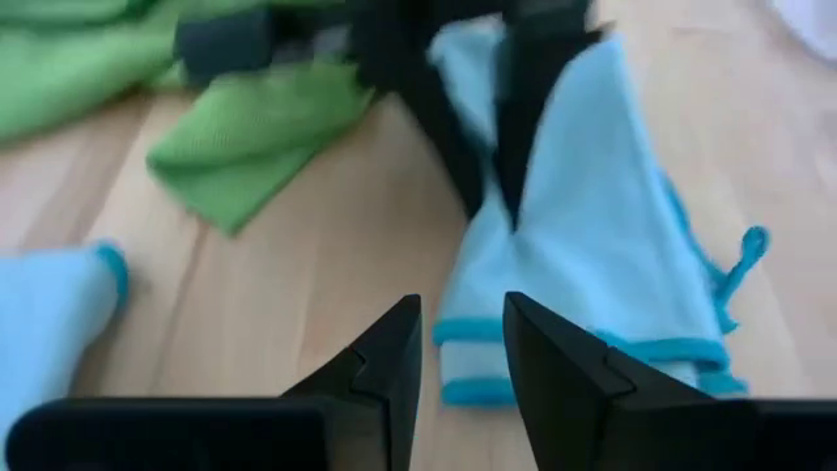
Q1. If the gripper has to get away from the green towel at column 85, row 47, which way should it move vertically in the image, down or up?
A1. down

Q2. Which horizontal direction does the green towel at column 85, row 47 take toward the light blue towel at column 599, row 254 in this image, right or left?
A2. right

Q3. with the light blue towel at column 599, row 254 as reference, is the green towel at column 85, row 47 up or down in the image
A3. up

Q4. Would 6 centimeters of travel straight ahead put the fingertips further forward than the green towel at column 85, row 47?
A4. No

